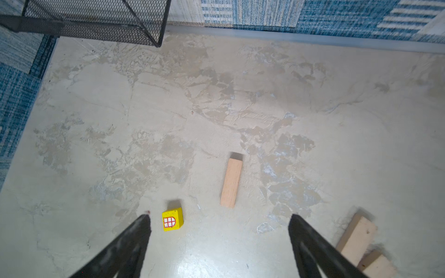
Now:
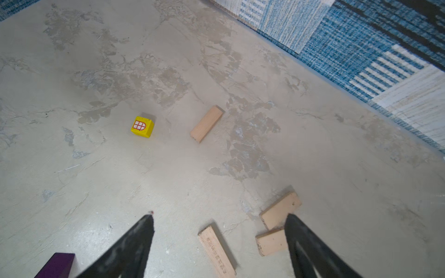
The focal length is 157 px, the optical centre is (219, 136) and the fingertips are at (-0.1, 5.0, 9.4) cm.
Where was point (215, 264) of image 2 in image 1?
out of view
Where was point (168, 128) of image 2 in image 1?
[196, 205]
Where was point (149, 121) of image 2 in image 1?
[176, 212]
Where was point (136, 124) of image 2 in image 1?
[165, 221]
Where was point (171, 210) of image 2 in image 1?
out of view
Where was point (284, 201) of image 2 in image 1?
[355, 233]
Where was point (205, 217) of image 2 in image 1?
out of view
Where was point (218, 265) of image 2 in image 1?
out of view
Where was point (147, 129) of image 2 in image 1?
[178, 222]
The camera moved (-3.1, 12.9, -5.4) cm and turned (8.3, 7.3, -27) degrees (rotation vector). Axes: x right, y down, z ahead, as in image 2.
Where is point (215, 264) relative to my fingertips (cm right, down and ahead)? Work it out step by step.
Same point in image 1: out of view, so can't triangulate
Depth by eye ≈ 23.8 cm
Right of the camera ≈ -0.6 cm
Down from the camera ≈ 18.1 cm
Offset = (right, down, depth) - fingertips = (-0.6, 18.1, 23.8) - (-0.1, 5.0, 9.4) = (-0.5, 13.1, 14.4) cm
Would the fingertips close on that exact spot? no
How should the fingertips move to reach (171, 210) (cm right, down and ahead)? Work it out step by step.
Same point in image 1: out of view, so can't triangulate
Depth by eye ≈ 26.7 cm
Right of the camera ≈ -8.2 cm
Down from the camera ≈ 11.6 cm
Offset = (right, down, depth) - fingertips = (-8.2, 11.6, 26.7) - (-0.1, 5.0, 9.4) = (-8.1, 6.6, 17.3) cm
Would the fingertips close on that exact spot? no
